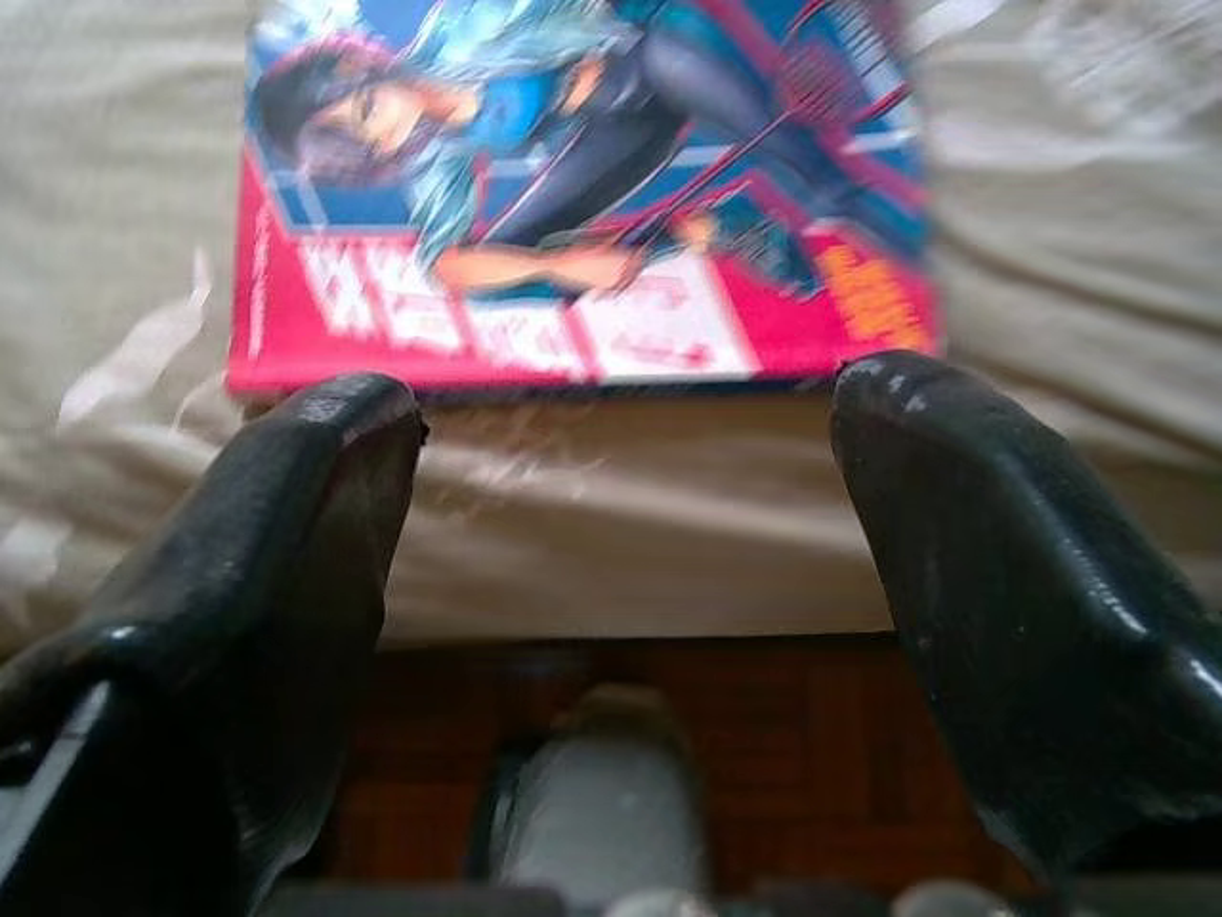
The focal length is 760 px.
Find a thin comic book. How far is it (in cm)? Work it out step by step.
Location: (506, 195)
Opposite edges: (241, 198), (923, 198)
Size in pixels = 923 − 241 = 682 px
Actual size ≈ 21.3 cm
Depth = focal length × actual size / size in pixels = 760 × 21.3 / 682 = 23.7 cm
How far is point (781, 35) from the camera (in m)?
0.243
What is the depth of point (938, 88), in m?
0.236
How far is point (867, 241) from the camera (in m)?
0.228
